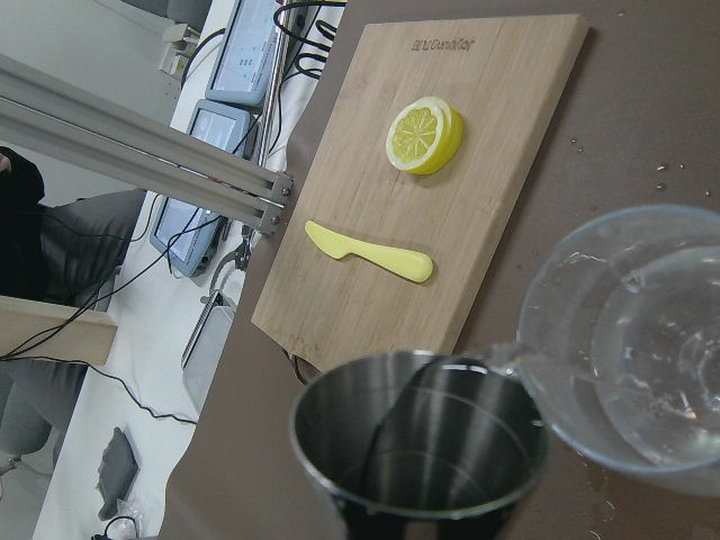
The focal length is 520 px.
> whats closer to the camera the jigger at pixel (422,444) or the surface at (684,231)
The surface at (684,231).
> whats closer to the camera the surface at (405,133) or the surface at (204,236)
The surface at (405,133).
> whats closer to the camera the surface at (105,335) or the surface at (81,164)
The surface at (81,164).
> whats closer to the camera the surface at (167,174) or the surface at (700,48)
The surface at (700,48).
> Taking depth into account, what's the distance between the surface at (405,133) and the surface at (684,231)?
303 millimetres.
